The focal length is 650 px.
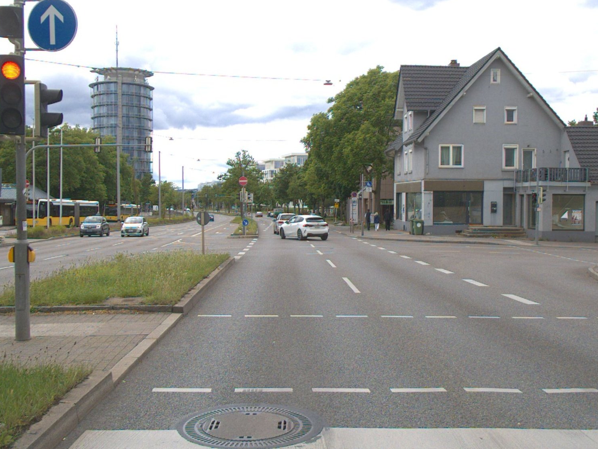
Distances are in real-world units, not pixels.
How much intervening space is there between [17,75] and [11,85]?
0.54 ft

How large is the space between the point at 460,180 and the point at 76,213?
49.9 m

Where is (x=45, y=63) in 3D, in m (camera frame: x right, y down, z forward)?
(-2.94, -1.78, 7.52)

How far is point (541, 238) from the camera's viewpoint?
39918 mm

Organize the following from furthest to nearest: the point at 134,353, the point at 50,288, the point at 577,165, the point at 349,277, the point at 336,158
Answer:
the point at 336,158 > the point at 577,165 > the point at 349,277 > the point at 50,288 > the point at 134,353

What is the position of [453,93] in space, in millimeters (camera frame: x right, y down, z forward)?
(10725, -8603, 44743)

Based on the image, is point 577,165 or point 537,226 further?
point 577,165

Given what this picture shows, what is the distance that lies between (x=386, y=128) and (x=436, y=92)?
41.2ft

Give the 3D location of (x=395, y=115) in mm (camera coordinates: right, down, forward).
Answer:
(7614, -8213, 51060)

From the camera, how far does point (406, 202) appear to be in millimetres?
50186

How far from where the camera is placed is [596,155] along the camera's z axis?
1633 inches

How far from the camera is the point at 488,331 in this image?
8.79 meters

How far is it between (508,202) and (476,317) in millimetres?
36549

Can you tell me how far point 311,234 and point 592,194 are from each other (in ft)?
58.0

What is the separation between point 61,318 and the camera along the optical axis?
30.6 feet

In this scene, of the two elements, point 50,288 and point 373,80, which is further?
point 373,80

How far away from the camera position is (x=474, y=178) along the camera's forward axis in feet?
144

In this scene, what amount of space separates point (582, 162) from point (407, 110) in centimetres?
1214

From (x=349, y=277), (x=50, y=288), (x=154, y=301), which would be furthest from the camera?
(x=349, y=277)

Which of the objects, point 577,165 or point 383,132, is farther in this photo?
point 383,132

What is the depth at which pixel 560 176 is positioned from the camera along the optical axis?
39707 mm

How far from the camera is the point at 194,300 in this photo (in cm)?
1074

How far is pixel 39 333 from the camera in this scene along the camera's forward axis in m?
8.08
